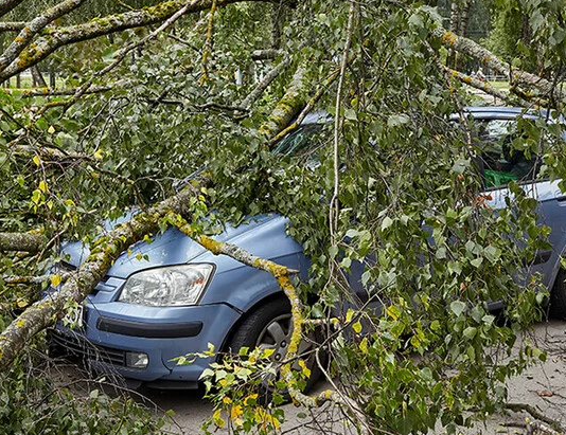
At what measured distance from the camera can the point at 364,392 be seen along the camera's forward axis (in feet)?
8.19

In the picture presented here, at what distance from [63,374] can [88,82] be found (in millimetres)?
1682

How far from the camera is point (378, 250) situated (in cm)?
243

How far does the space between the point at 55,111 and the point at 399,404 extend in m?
3.22

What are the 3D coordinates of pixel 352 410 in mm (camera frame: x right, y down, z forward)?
(203, 564, 2301)

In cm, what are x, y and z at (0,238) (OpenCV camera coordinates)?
(-147, 11, 417)

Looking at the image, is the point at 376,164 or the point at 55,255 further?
the point at 55,255

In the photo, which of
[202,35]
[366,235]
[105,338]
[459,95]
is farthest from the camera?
[202,35]

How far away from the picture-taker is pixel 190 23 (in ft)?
22.8

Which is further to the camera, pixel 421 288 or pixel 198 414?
pixel 198 414

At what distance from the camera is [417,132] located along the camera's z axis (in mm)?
2762

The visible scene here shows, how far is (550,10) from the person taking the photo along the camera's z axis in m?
2.34

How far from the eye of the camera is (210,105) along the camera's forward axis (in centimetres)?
417

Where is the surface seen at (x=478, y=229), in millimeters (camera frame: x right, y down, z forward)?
(676, 40, 2716)

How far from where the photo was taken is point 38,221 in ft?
15.0

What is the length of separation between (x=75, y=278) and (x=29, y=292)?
846 millimetres

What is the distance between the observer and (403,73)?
267 cm

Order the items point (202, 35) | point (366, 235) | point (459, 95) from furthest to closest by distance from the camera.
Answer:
point (202, 35) > point (459, 95) > point (366, 235)

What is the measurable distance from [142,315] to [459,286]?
7.09 feet

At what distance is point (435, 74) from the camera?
119 inches

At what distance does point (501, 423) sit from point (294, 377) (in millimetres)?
2145

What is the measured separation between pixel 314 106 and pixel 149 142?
91 cm
